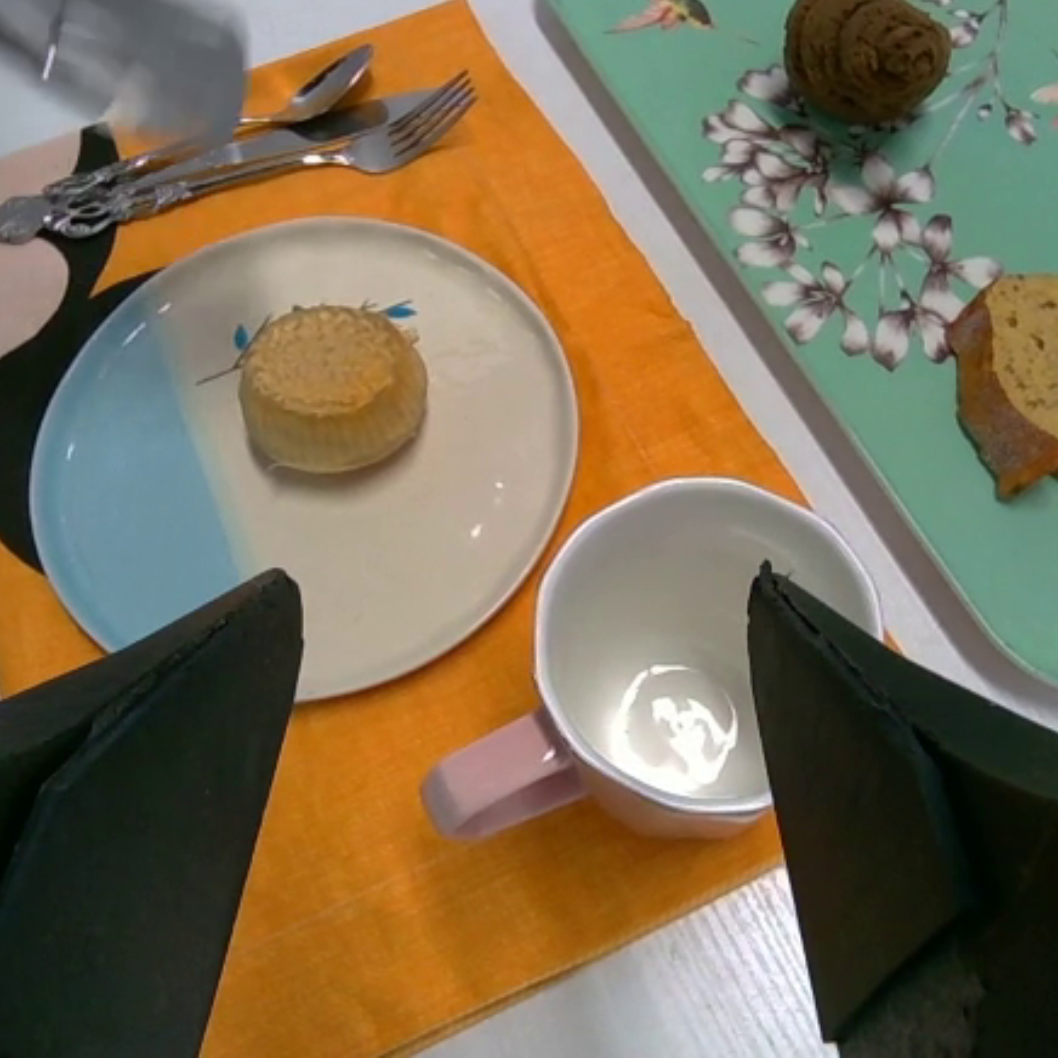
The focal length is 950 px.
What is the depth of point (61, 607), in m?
0.343
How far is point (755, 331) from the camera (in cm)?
39.5
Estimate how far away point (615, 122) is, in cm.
45.0
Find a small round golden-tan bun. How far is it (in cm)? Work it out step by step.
Location: (333, 379)
Endpoints: (241, 389), (425, 389)
Size in the image = 425 - 241 = 184 px
Physical size ≈ 6.5 cm
Depth = focal length * physical size / size in the image = 950 * 6.5 / 184 = 33.6 cm
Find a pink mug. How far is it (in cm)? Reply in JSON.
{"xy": [641, 729], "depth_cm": 30.9}
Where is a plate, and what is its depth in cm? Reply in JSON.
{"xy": [156, 505], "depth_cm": 35.8}
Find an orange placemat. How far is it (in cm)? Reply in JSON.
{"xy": [382, 935], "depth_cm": 29.1}
